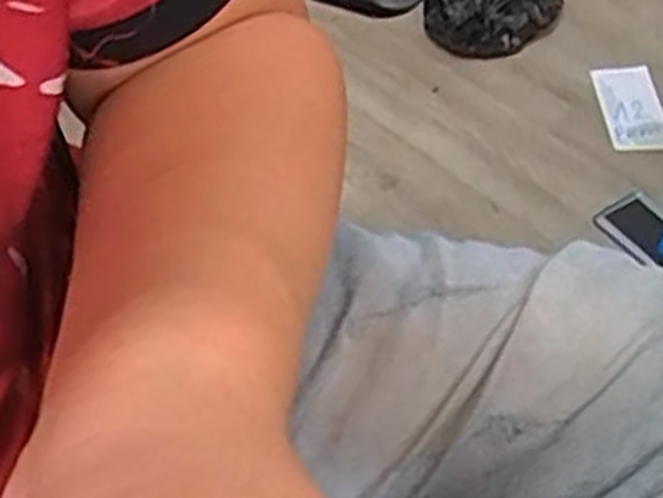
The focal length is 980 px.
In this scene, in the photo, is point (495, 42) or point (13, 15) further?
point (495, 42)

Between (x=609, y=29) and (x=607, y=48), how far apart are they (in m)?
0.053

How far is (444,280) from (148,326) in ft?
0.962

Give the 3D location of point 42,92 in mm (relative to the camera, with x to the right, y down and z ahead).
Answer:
(-82, -45, 285)

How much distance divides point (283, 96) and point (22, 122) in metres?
0.077

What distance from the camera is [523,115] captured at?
130.6 cm

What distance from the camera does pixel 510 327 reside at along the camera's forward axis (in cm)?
43.1

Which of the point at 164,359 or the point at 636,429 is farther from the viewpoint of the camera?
the point at 636,429

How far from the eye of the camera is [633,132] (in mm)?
1276

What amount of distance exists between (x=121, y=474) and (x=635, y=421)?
0.320m

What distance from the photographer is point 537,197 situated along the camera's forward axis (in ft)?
3.958

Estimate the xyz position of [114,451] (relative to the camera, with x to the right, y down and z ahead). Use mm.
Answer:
(-32, 30, 149)

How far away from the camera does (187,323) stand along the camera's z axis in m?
0.185

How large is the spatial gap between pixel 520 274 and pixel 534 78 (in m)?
0.955

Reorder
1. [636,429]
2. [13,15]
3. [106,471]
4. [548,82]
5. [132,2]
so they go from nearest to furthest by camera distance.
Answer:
[106,471], [13,15], [132,2], [636,429], [548,82]

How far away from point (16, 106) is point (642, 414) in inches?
11.19

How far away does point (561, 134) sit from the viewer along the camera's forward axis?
1.290 meters

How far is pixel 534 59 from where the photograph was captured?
1389 millimetres

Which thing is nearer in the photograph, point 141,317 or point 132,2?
point 141,317

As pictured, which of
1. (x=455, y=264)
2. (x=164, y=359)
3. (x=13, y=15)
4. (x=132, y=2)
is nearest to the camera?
(x=164, y=359)

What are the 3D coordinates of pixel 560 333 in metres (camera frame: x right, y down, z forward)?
(0.101, 0.037, 0.429)

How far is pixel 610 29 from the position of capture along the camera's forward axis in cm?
143.2

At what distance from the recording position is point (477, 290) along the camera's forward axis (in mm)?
451
